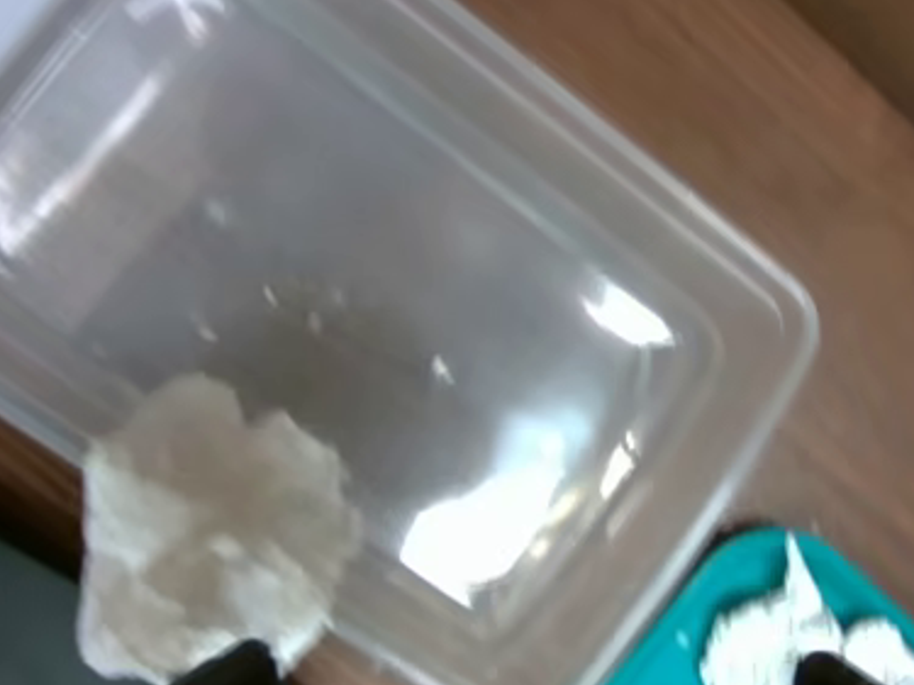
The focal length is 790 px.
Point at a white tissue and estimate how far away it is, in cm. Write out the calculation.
Location: (225, 530)
Endpoints: (85, 526), (358, 539)
Apparent size = sqrt((358 - 85)^2 + (539 - 526)^2) = 273 px
Actual size: about 8.5 cm
Depth = focal length * actual size / apparent size = 790 * 8.5 / 273 = 24.6 cm
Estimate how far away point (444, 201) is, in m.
0.36
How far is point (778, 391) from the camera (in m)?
0.39
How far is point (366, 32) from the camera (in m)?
0.35
